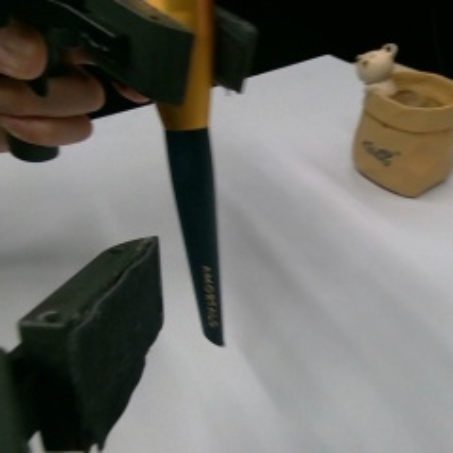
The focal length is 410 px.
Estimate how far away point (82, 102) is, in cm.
20.3
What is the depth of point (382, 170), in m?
0.33
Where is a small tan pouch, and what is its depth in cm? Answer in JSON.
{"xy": [410, 119], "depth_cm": 29.0}
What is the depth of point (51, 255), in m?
0.30
